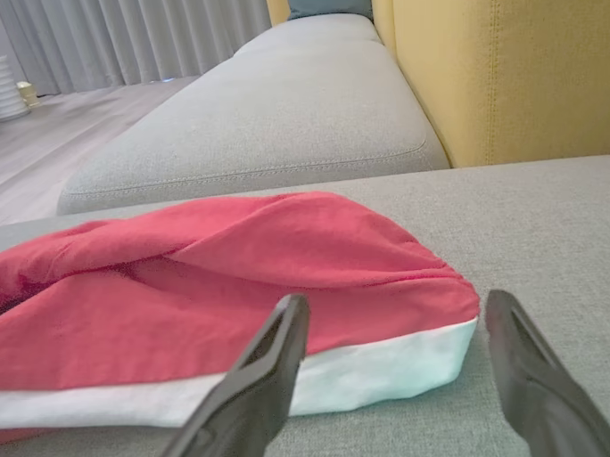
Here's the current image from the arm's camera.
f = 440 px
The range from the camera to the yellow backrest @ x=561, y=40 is 44.2 cm.
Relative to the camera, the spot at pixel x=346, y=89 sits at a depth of 81.3 cm.
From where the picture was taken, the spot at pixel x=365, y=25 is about 199.0 cm away.
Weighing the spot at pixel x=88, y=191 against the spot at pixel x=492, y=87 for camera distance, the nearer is the spot at pixel x=492, y=87.
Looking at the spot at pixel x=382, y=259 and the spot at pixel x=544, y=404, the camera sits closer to the spot at pixel x=544, y=404.
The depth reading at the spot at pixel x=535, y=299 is 21.1 cm.
